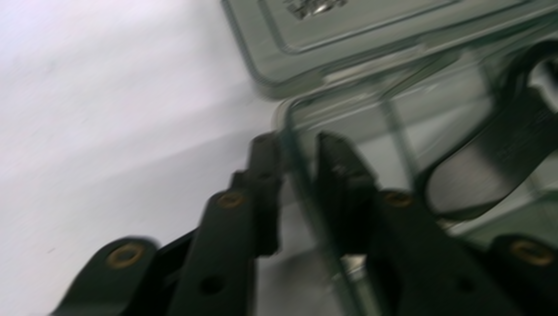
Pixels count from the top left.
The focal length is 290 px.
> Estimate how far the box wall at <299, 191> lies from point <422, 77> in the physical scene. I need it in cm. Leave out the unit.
7.3
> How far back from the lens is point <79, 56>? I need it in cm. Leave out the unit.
10.6
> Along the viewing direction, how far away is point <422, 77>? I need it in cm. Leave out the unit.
11.9
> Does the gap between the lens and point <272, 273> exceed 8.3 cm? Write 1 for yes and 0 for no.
1
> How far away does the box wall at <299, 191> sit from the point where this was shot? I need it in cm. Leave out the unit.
9.7
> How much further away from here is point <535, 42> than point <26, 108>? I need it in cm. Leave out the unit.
2.1
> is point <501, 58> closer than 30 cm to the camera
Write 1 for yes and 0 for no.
1
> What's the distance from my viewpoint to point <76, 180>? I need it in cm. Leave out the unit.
10.3
